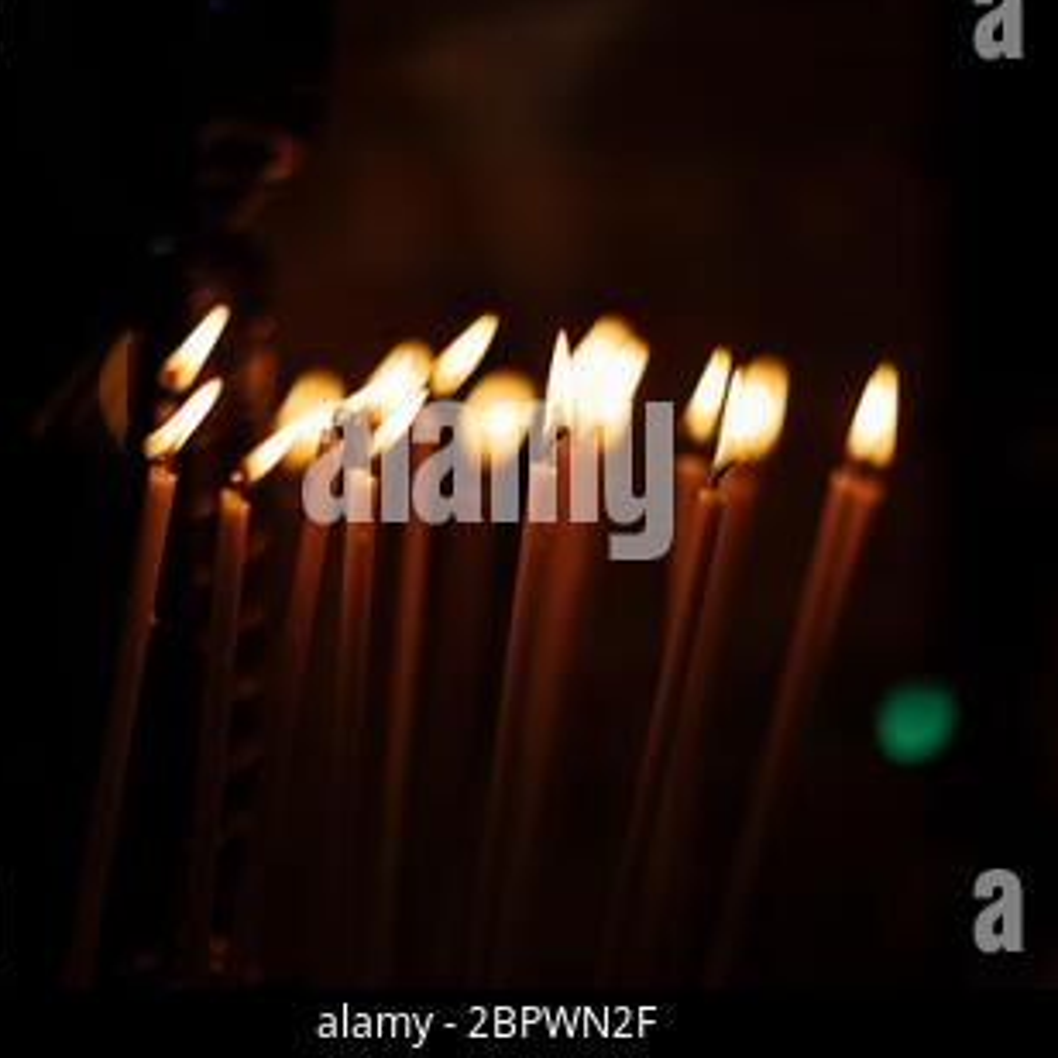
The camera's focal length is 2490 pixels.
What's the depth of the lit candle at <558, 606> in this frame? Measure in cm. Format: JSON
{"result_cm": 66.0}
